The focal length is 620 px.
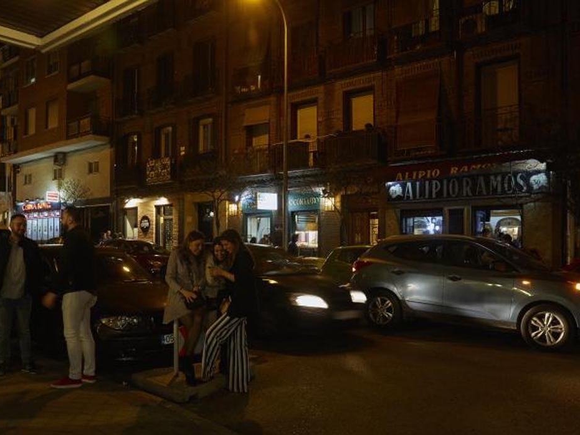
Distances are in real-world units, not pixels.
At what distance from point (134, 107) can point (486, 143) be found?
19.4 m

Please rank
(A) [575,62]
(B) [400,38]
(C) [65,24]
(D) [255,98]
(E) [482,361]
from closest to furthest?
1. (C) [65,24]
2. (E) [482,361]
3. (A) [575,62]
4. (B) [400,38]
5. (D) [255,98]

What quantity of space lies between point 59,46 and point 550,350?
25.7 ft

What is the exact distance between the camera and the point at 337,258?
14604mm

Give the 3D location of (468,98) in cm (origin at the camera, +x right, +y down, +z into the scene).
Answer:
(583, -391, 2056)

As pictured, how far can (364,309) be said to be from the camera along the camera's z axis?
1057cm

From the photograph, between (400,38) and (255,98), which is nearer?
(400,38)

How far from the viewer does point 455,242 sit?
412 inches

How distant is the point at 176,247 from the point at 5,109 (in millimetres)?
40172

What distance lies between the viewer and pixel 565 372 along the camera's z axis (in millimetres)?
7801

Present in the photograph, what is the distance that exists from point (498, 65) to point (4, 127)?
35.0 metres

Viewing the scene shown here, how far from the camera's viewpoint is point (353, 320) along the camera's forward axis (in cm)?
968

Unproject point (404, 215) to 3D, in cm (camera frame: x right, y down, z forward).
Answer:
(402, -8, 2198)

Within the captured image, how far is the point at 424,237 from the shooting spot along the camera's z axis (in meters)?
10.9

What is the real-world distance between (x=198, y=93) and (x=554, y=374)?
2368 centimetres

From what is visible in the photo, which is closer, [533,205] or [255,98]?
[533,205]

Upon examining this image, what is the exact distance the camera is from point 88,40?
112ft

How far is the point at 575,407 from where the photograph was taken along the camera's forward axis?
628 centimetres

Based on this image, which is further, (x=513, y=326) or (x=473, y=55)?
(x=473, y=55)

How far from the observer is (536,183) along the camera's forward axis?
60.7ft

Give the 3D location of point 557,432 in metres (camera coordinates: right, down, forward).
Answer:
(2.34, 1.88, 5.53)

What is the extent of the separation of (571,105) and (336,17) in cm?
969

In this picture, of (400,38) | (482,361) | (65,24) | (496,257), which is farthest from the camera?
(400,38)
